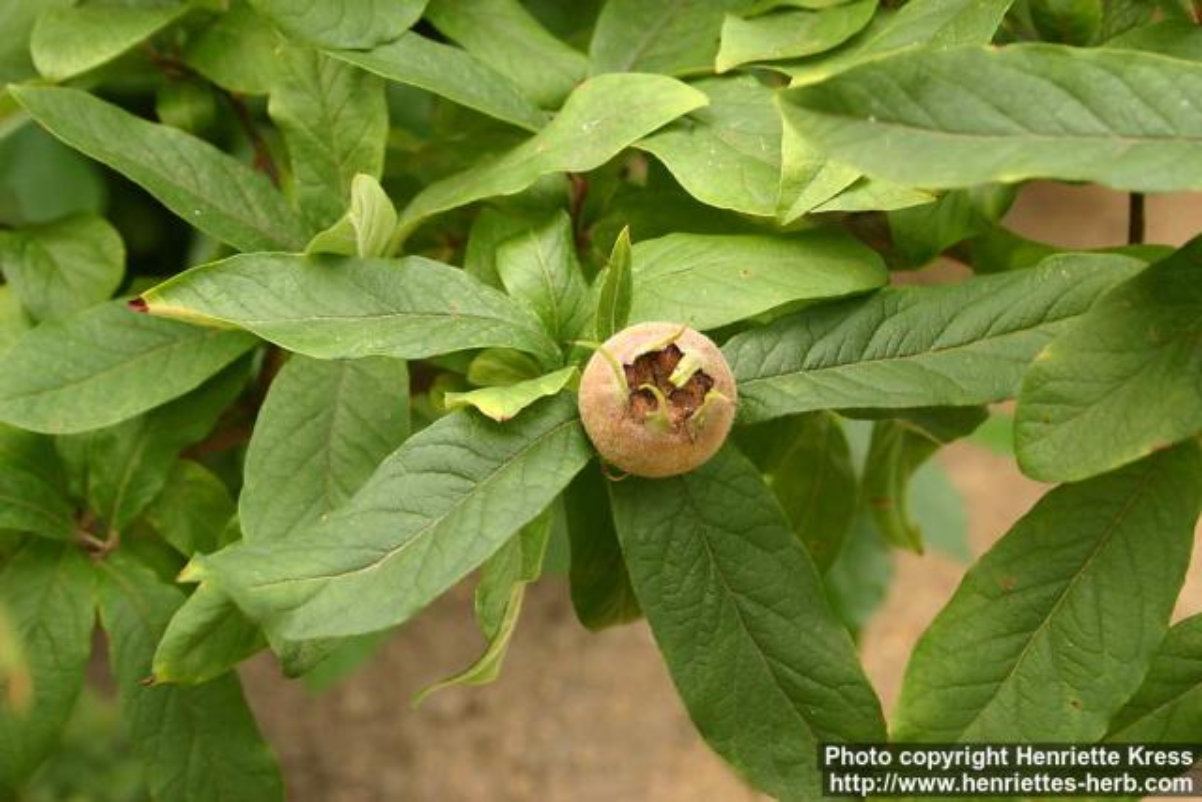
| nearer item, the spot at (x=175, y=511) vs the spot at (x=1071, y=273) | spot at (x=1071, y=273) |
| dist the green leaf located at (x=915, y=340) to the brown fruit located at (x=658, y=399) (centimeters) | 5.8 |
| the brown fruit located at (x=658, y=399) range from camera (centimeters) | 38.8 |
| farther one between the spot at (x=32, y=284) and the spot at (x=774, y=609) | spot at (x=32, y=284) |
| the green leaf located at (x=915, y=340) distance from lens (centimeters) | 41.0 |
